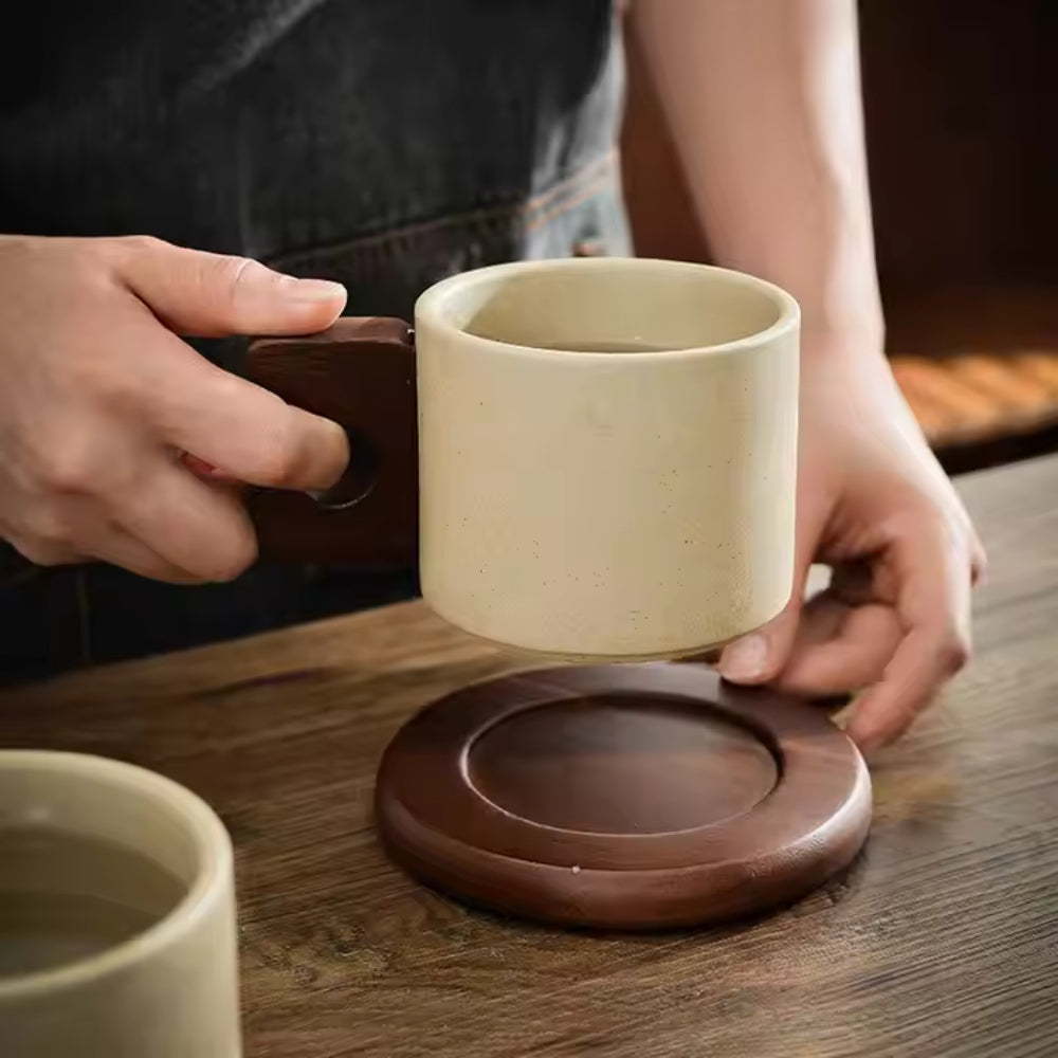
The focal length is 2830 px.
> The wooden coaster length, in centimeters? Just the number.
11.5
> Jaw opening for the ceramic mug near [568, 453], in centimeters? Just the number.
8.7
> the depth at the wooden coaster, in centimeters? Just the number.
66.3
